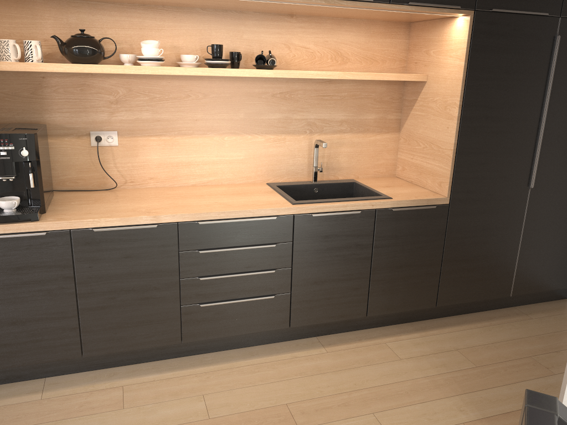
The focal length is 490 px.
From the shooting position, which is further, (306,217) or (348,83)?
(348,83)

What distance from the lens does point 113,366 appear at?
263cm

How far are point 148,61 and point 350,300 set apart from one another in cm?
176

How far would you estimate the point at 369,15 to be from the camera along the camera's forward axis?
112 inches

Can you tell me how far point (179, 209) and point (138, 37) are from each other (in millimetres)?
1005

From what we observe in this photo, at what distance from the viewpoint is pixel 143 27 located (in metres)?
2.71

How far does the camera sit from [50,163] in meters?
2.66

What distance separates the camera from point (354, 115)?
3.26m

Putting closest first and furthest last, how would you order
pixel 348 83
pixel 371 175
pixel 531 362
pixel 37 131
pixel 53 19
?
pixel 37 131
pixel 53 19
pixel 531 362
pixel 348 83
pixel 371 175

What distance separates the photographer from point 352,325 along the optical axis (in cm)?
306

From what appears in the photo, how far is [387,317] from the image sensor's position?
313 centimetres

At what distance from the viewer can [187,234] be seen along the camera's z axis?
2503 mm

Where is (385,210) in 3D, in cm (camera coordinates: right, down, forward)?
(59, -1, 284)

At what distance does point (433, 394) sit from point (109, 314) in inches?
66.6

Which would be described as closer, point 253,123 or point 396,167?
point 253,123

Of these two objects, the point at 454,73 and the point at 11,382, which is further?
the point at 454,73

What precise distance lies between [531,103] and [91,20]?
2.57 meters

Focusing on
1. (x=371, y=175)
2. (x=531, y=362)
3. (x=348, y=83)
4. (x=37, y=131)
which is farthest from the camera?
(x=371, y=175)

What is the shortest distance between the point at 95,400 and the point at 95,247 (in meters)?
0.74

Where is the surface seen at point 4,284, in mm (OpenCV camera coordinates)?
(-1301, 334, 2287)

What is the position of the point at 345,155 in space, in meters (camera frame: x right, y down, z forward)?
(0.42, -0.39, 3.32)

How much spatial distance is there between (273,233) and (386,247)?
2.35 feet

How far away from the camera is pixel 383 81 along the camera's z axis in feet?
10.7
